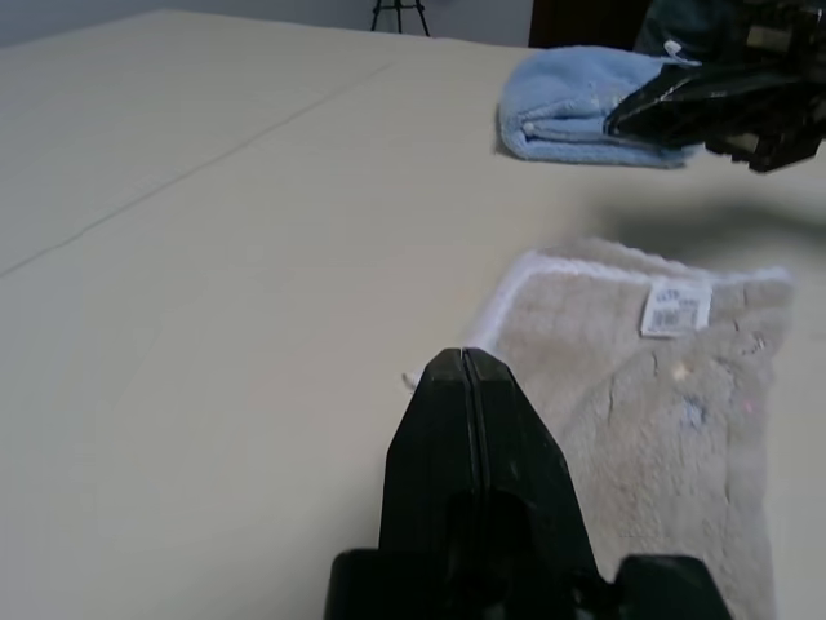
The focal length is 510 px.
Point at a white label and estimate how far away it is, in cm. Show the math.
Position in the image: (676, 310)
Opposite edges: (643, 309), (710, 309)
Span in the image = 710 - 643 = 67 px
Actual span ≈ 3.7 cm
Distance from the camera = focal length · actual span / span in the image = 510 · 3.7 / 67 = 28.2 cm
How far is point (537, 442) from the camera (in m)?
0.08
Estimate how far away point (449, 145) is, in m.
0.43
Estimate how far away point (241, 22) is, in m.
0.80
